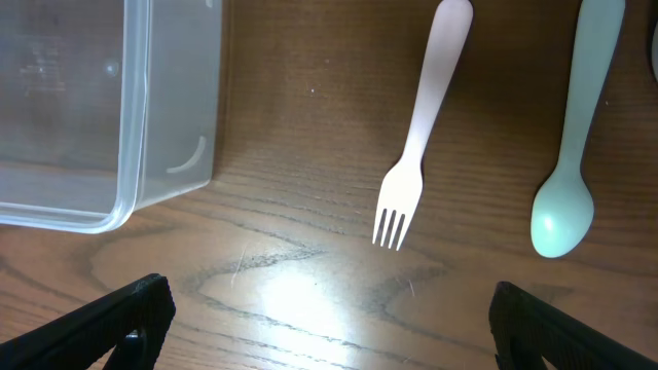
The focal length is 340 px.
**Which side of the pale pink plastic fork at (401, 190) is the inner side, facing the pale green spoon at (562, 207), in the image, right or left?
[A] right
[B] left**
A

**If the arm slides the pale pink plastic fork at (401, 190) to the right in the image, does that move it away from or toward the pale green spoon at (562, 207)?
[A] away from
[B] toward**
B

